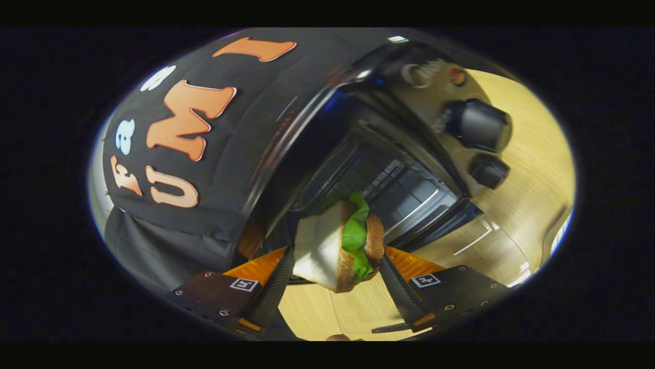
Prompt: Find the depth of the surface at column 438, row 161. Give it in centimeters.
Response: 8.9

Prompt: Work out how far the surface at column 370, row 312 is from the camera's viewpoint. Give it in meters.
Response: 0.198

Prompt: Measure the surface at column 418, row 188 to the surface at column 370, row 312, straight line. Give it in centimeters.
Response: 23.5

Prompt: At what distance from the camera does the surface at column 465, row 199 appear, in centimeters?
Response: 14.2

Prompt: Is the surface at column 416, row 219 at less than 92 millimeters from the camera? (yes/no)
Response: No

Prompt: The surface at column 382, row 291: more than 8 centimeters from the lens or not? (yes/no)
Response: Yes

